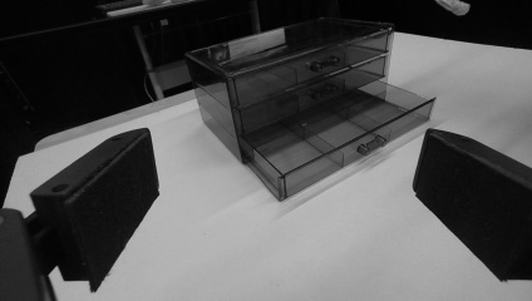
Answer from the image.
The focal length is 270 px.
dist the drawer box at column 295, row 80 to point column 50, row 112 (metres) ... 2.03
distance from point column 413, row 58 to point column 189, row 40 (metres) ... 1.72
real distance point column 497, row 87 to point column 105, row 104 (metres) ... 2.02
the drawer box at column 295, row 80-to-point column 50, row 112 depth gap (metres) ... 1.44
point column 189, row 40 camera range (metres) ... 1.91
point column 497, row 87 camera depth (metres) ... 0.39
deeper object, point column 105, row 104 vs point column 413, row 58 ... point column 105, row 104
